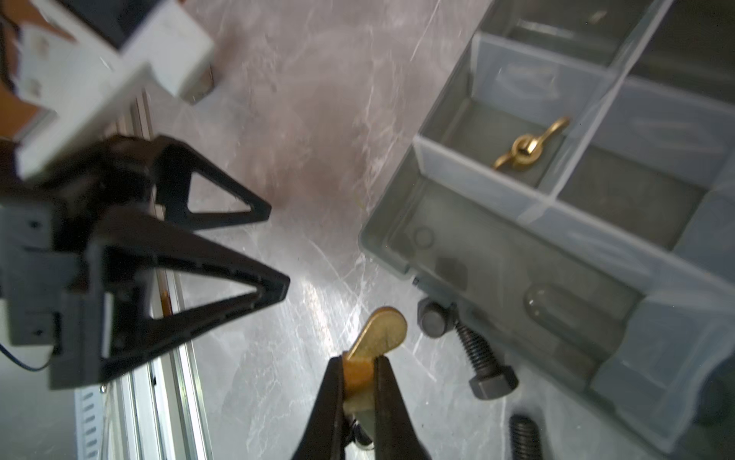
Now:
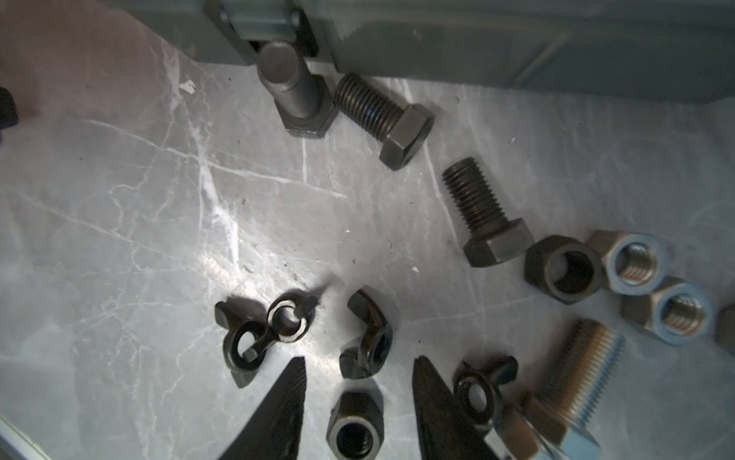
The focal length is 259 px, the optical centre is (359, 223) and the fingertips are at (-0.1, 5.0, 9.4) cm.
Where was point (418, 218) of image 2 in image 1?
[480, 430]
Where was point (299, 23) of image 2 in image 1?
[451, 306]
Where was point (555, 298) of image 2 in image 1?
out of view
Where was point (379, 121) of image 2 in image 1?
[478, 361]
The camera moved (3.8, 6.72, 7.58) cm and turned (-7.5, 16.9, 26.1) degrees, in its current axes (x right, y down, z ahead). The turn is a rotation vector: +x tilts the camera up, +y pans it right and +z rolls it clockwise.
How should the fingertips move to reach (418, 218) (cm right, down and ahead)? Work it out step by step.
In image 1: (480, 430)
Lens distortion: small, but non-square pixels can throw off triangulation
Depth by eye ≈ 12.0 cm
Right of the camera = (x - centre x) × depth / focal length = (418 - 359) × 12.0 / 259 = 2.7 cm
Down from the camera = (y - centre y) × depth / focal length = (218 - 223) × 12.0 / 259 = -0.2 cm
From the fingertips = (right, down, depth) - fingertips = (2.7, -0.2, 12.0) - (-0.1, 5.0, 9.4) = (2.8, -5.2, 2.6) cm
Would closing now pinch that exact spot? no
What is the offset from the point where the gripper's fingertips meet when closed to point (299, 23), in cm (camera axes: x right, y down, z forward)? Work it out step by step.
In image 1: (451, 306)
Lens distortion: small, but non-square pixels can throw off triangulation
Depth by eye ≈ 8.1 cm
Right of the camera ≈ -1.9 cm
Down from the camera ≈ -5.9 cm
From the fingertips = (right, down, depth) - fingertips = (-1.9, -5.9, 8.1) - (-0.1, 5.0, 9.4) = (-1.8, -10.9, -1.3) cm
Would closing now pinch that exact spot? no
